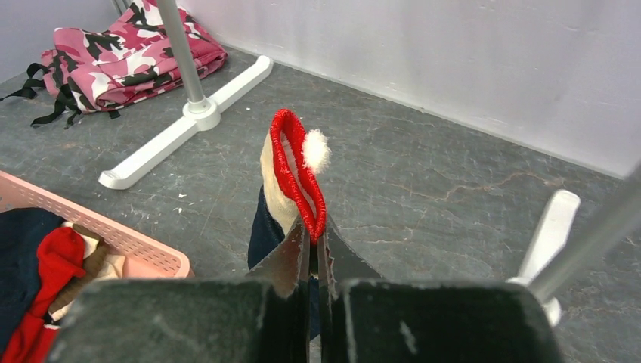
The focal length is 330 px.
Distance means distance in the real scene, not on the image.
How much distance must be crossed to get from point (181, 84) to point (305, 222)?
1.944 feet

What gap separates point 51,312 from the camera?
0.321 metres

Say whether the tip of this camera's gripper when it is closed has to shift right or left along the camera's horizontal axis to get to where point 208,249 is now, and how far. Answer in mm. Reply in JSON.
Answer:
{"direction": "left", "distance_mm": 137}

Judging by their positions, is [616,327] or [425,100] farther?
[425,100]

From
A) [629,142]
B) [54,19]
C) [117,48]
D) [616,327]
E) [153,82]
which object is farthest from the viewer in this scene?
[54,19]

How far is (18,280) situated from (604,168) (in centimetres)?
79.6

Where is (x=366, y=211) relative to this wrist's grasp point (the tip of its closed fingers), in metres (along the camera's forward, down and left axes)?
(0.296, 0.023, -0.066)

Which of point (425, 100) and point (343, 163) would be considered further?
point (425, 100)

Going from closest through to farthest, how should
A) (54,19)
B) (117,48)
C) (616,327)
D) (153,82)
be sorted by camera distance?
(616,327)
(153,82)
(117,48)
(54,19)

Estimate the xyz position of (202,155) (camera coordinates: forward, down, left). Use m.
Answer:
(0.510, -0.042, 0.181)

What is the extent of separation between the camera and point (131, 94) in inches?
22.77

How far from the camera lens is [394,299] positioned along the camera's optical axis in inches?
1.27

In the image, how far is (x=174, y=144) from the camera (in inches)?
20.15

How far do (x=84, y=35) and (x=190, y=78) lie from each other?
34.5 cm

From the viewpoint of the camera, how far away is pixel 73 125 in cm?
55.3

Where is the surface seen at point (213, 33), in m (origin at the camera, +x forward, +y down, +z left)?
(0.754, -0.345, 0.244)

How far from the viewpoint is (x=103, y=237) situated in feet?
1.245

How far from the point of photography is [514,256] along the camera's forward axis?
40.3 cm

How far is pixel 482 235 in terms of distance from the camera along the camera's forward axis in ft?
1.382

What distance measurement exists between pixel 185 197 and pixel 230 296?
0.463m

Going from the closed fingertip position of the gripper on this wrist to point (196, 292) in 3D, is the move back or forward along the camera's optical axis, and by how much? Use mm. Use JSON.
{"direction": "back", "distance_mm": 117}

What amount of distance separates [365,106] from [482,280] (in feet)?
1.120

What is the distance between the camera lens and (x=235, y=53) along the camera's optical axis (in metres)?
0.701

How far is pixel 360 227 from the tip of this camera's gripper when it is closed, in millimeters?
289

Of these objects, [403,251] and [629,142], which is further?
[629,142]

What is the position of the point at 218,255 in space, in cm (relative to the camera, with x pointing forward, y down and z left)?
(40.3, 9.1, 12.4)

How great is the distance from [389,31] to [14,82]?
28.44 inches
